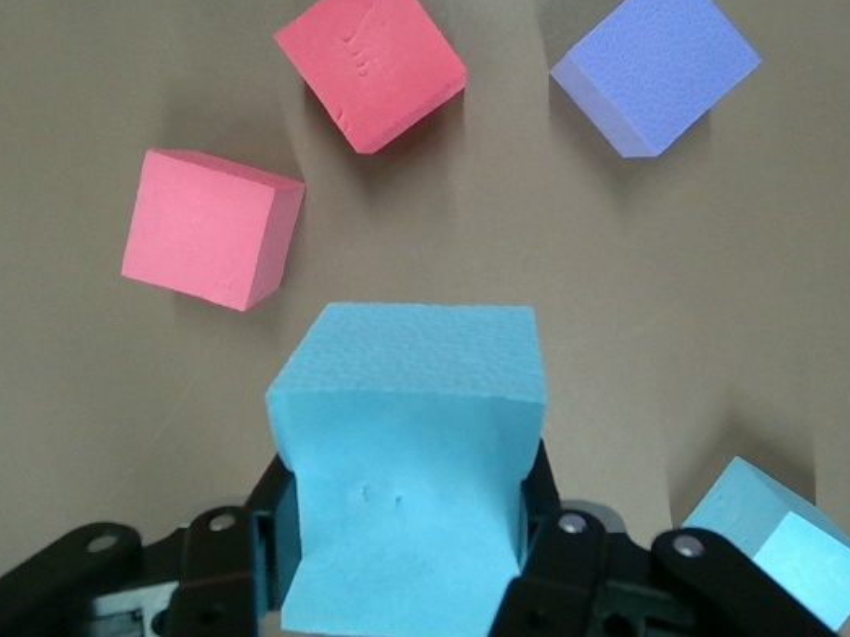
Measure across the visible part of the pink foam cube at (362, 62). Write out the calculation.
Real span ~ 5.8 cm
Edge pixels: (317, 95), (427, 16)
Span in the image = sqrt((427 - 317)**2 + (95 - 16)**2) = 135 px
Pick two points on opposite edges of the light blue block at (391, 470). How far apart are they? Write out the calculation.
Real span ~ 5.2 cm
Edge pixels: (290, 468), (526, 473)
Span in the image = sqrt((526 - 290)**2 + (473 - 468)**2) = 236 px
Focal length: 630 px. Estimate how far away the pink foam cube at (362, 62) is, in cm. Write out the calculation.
Depth = focal length * real span / span in the image = 630 * 5.8 / 135 = 27.1 cm
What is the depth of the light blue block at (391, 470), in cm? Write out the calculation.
Depth = focal length * real span / span in the image = 630 * 5.2 / 236 = 13.9 cm
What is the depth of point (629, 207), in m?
0.339
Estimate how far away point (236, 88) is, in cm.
33.0
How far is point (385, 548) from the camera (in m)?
0.142
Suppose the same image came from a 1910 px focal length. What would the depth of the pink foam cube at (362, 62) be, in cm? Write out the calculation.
Depth = focal length * real span / span in the image = 1910 * 5.8 / 135 = 82.1 cm
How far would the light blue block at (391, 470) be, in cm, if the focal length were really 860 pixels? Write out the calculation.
Depth = focal length * real span / span in the image = 860 * 5.2 / 236 = 18.9 cm
